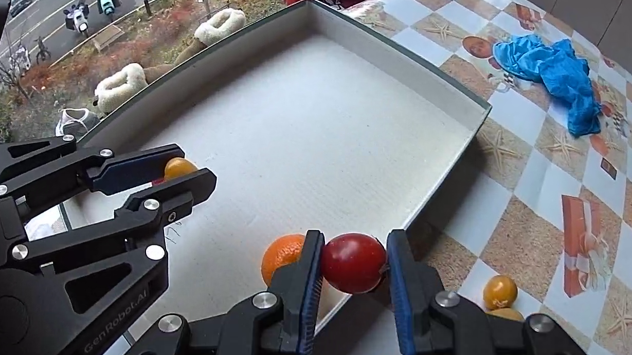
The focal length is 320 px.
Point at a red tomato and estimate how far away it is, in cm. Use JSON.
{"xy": [354, 259], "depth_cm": 10.4}
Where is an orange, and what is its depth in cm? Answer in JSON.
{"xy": [285, 249], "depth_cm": 15.7}
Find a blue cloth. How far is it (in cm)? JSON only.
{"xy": [525, 57], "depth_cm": 32.4}
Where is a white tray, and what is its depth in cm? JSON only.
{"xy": [320, 124], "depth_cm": 24.4}
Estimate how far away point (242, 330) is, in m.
0.064
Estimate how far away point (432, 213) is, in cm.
21.5
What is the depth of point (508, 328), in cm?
6.8
